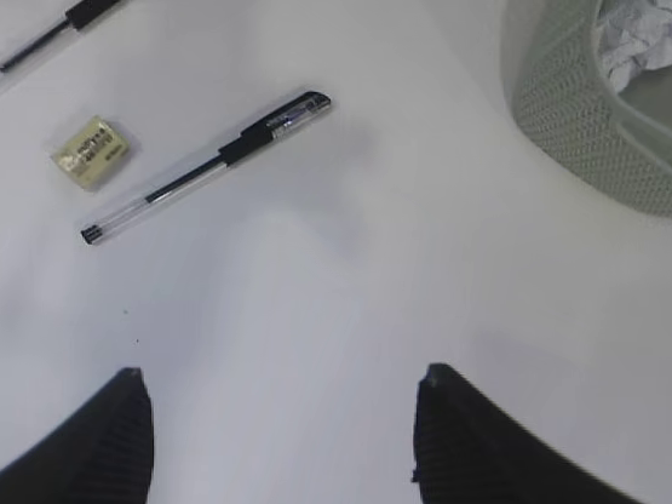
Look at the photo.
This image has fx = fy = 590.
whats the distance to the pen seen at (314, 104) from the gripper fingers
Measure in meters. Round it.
0.23 m

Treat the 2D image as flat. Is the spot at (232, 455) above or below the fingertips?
below

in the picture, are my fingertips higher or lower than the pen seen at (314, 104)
lower

